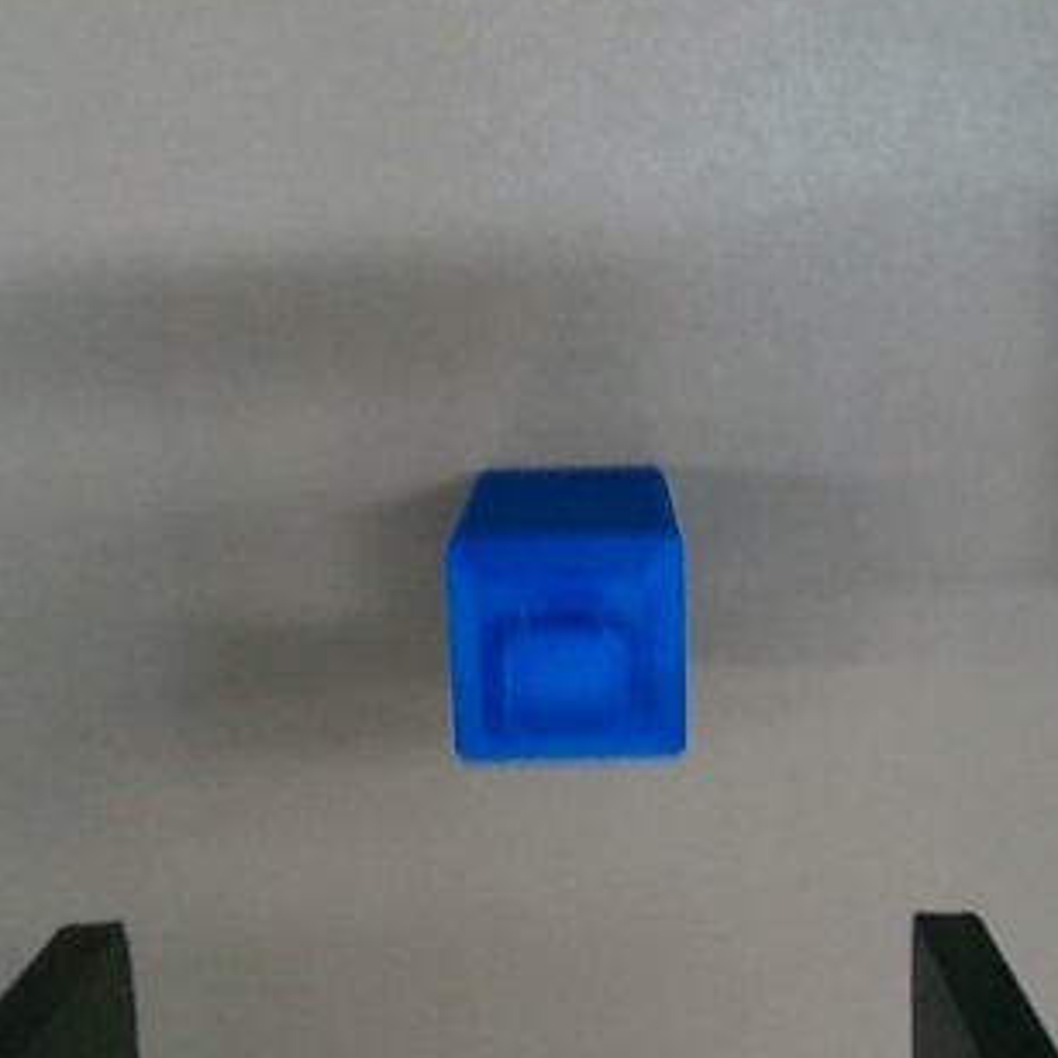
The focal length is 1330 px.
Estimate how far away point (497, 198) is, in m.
0.307
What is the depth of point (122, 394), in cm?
31.2
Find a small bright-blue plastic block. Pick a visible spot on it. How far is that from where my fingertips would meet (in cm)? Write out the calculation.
Where the fingertips would meet: pixel (535, 910), depth: about 15.5 cm
Small bright-blue plastic block: pixel (570, 563), depth: about 24.8 cm
Forward = object depth - fingertip depth = 24.8 - 15.5 = 9.3 cm
Right of the fingertips: about 0.1 cm
Down from the fingertips: about -3.3 cm
Distance = sqrt(forward^2 + right^2 + down^2) = sqrt(9.3^2 + 0.1^2 + (-3.3)^2) = 9.9 cm
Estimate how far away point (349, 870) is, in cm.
33.2
